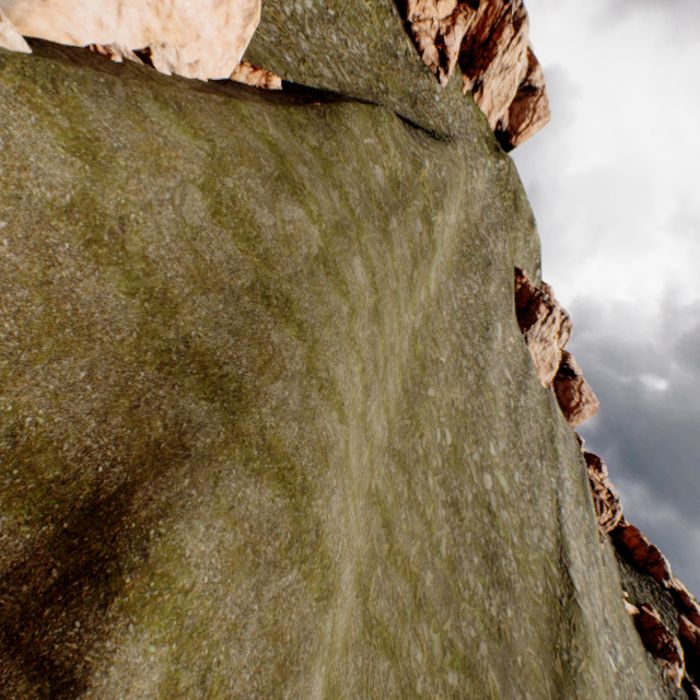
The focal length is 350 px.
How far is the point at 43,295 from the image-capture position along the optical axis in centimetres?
698

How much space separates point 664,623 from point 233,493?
6903 cm

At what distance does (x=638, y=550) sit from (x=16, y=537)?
76.5m

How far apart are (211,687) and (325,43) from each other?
129ft

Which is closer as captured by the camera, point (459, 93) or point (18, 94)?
point (18, 94)

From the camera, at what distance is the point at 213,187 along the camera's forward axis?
33.6 ft

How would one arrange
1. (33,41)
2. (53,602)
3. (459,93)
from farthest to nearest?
(459,93)
(33,41)
(53,602)

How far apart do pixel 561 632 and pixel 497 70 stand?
6739 centimetres

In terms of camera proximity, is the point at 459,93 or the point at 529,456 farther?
the point at 459,93

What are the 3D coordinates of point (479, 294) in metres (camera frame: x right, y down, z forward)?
(13.47, -5.74, 36.38)

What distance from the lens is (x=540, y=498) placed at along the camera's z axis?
107ft

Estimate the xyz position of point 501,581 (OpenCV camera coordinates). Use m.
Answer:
(9.75, 14.89, 22.53)

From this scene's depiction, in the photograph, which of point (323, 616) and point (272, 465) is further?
point (323, 616)

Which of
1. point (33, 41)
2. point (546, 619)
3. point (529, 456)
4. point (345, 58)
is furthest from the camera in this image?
point (529, 456)

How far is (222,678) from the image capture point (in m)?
7.33

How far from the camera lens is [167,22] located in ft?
36.1

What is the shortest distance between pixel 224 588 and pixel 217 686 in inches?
76.7

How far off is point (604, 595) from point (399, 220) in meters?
46.9

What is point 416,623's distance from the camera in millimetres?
15578

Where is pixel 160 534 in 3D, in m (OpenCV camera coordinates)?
(-3.63, 3.53, 6.70)

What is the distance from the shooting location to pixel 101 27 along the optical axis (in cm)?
959

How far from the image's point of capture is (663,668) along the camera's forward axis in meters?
41.8

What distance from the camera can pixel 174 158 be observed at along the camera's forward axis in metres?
9.27
